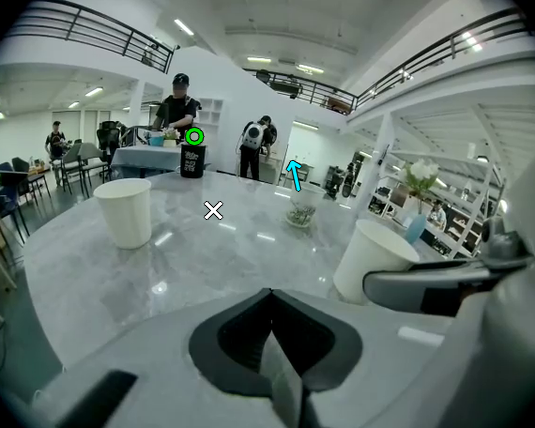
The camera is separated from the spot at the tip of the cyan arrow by 545 cm.
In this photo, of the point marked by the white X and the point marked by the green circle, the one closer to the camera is the point marked by the white X.
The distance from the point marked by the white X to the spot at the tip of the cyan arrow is 567 cm.
